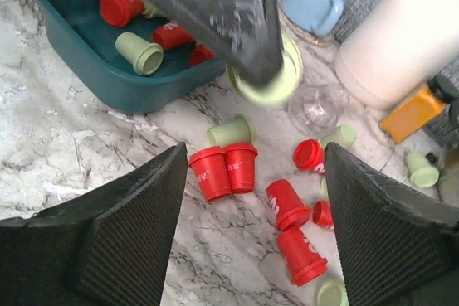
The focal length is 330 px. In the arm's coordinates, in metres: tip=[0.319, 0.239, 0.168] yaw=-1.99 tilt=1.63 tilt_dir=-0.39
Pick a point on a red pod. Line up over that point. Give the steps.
Red pod: pixel (305, 265)
Where the gripper would land: (167, 264)
Offset right in the picture ≈ 0.106 m
Offset up in the picture ≈ 0.006 m
Picture right, in the arm's axes = (cos(yaw), sin(yaw)) = (cos(-1.99), sin(-1.99)) = (-0.407, -0.913)
Picture up, in the arm's axes = (-sin(yaw), cos(yaw)) = (0.913, -0.407)
Move = offset right · picture right + offset up · picture up = 0.106 · (-0.407, -0.913) + 0.006 · (0.913, -0.407) = (-0.038, -0.099) m
Goal = tip + move = (0.319, 0.239) + (-0.038, -0.099) = (0.281, 0.140) m
Distance to move = √((-0.038)² + (-0.099)²) = 0.106 m
Lined up to begin with (within 0.02 m)? 0.106 ≥ 0.02, so no
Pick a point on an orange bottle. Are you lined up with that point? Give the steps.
Orange bottle: pixel (427, 104)
Where the gripper would land: (167, 264)
Offset right in the picture ≈ 0.275 m
Offset up in the picture ≈ 0.212 m
Picture right, in the arm's axes = (cos(yaw), sin(yaw)) = (cos(-1.99), sin(-1.99)) = (-0.407, -0.913)
Picture up, in the arm's axes = (-sin(yaw), cos(yaw)) = (0.913, -0.407)
Move = offset right · picture right + offset up · picture up = 0.275 · (-0.407, -0.913) + 0.212 · (0.913, -0.407) = (0.082, -0.337) m
Goal = tip + move = (0.319, 0.239) + (0.082, -0.337) = (0.401, -0.098) m
Distance to move = √(0.082² + (-0.337)²) = 0.347 m
Lined up (within 0.02 m)? 0.347 ≥ 0.02, so no
